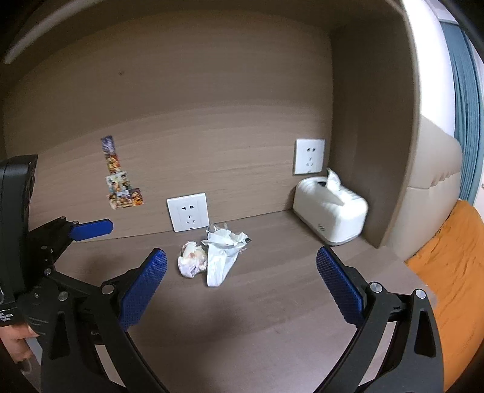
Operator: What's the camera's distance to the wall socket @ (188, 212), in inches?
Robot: Somewhere near 15.7in.
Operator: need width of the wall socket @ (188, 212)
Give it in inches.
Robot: Something like 3.5in.
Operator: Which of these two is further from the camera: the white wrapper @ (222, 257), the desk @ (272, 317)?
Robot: The white wrapper, it's more distant.
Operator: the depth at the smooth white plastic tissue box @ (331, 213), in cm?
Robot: Looks like 32.8cm.
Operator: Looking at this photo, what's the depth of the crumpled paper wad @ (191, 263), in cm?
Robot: Close to 28.5cm.
